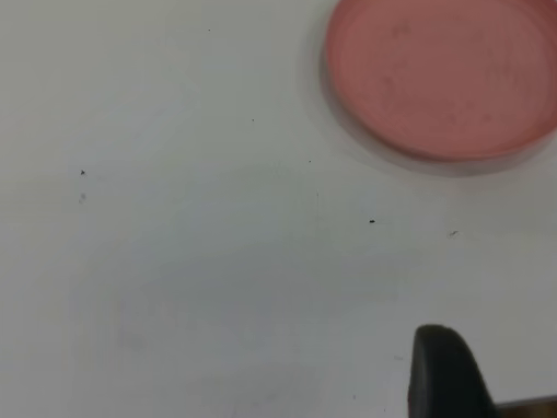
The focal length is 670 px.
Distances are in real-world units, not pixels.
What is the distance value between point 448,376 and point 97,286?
38.1 centimetres

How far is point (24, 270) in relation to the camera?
0.46 meters

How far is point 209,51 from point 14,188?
0.606 feet

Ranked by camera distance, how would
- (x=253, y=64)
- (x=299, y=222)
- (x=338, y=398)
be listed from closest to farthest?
(x=338, y=398) < (x=299, y=222) < (x=253, y=64)

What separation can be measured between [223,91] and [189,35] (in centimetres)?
6.3

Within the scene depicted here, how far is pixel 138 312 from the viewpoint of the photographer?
44.5 cm

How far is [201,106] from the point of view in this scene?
52.1 cm

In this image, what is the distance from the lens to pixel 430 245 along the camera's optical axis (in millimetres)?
468

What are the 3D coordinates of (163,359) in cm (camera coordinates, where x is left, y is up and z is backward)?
(7.4, -9.7, -43.1)

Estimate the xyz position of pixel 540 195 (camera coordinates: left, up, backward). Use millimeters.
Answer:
(-188, 10, -487)

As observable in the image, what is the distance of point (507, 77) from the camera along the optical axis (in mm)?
534

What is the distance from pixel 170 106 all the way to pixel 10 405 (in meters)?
0.24

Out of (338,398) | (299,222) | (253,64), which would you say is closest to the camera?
(338,398)

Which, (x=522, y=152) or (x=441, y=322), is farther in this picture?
(x=522, y=152)

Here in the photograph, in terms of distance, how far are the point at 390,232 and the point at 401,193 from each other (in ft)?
0.11

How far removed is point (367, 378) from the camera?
0.43 metres

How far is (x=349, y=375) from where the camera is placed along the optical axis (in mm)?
427

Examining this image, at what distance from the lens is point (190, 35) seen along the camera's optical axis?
553 mm

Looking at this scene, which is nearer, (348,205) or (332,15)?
(348,205)

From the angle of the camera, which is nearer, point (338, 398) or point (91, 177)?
point (338, 398)

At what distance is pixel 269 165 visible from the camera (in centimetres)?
49.7

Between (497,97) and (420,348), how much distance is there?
44.8cm

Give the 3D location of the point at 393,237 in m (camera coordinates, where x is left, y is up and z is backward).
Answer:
(-0.081, -0.020, -0.471)
